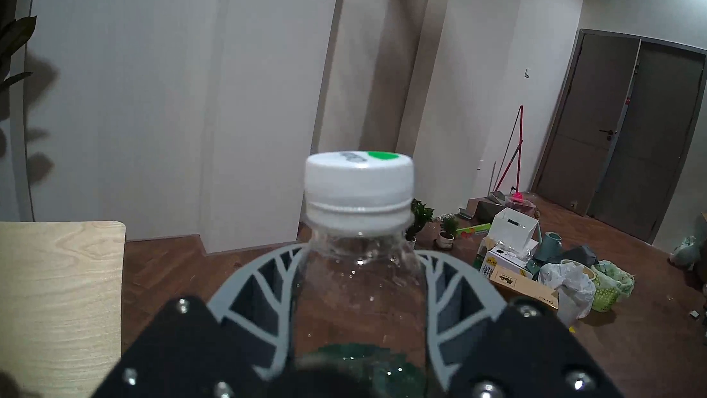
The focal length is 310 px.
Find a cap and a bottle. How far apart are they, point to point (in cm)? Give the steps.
Cap: at (356, 191), depth ≈ 8.7 cm
Bottle: at (359, 286), depth ≈ 8.8 cm
Offset across the image ≈ 2.8 cm
Depth offset = 8.8 − 8.7 = 0.1 cm
Distance = √(offset across the image² + depth offset²) = √(2.8² + 0.1²) = 2.8 cm
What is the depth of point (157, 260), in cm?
135.0
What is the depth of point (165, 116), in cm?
136.9
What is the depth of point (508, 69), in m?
2.927
